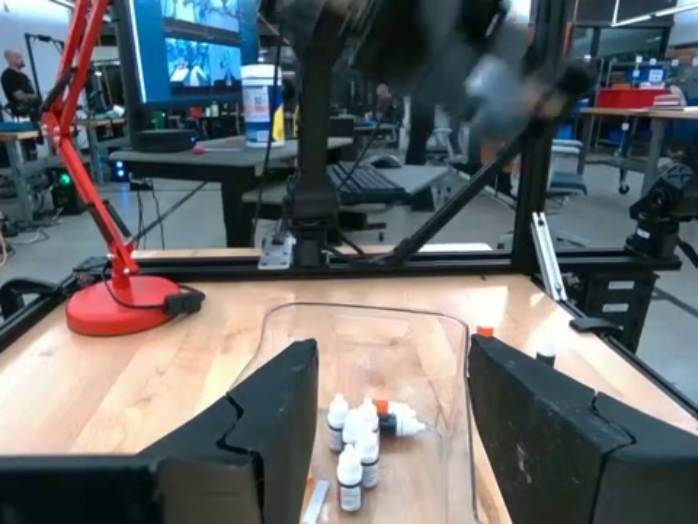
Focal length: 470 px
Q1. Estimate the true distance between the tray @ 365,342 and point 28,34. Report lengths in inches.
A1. roughly 212 in

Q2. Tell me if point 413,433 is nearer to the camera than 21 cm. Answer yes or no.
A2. no

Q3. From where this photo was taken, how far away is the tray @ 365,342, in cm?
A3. roughly 56 cm

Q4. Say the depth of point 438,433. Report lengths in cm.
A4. roughly 41 cm

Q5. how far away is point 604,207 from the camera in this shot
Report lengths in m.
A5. roughly 4.26 m

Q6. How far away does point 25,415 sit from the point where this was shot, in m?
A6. roughly 0.43 m

